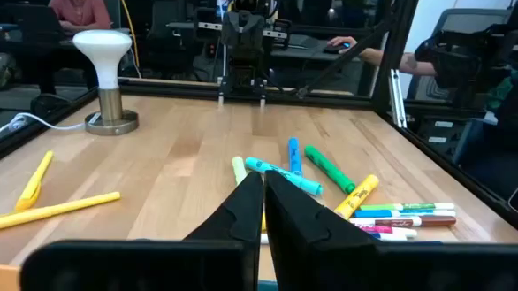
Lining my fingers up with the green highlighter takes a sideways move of 15cm to the right.
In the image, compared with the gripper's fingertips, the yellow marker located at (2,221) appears lower.
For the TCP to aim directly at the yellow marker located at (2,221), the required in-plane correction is 26cm to the left and 14cm down.
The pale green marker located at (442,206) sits 38cm from the gripper's fingertips.
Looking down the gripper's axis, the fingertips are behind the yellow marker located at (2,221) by 16cm.
